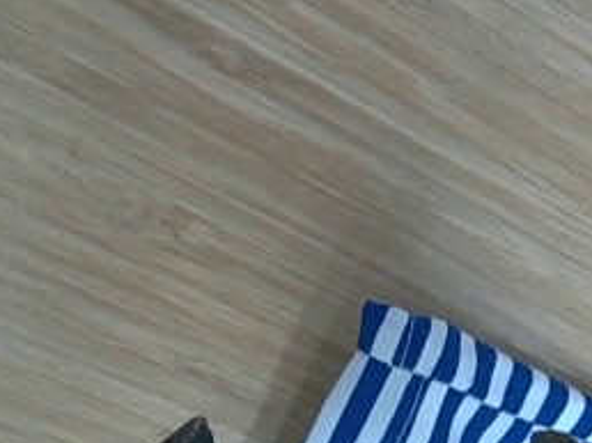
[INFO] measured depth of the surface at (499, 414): 7 inches
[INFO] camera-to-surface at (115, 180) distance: 7 inches
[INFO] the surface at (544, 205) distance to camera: 7 inches
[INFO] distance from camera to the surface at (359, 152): 7 inches
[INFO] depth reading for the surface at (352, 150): 7 inches
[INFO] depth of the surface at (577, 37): 7 inches
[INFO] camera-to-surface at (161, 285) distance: 7 inches
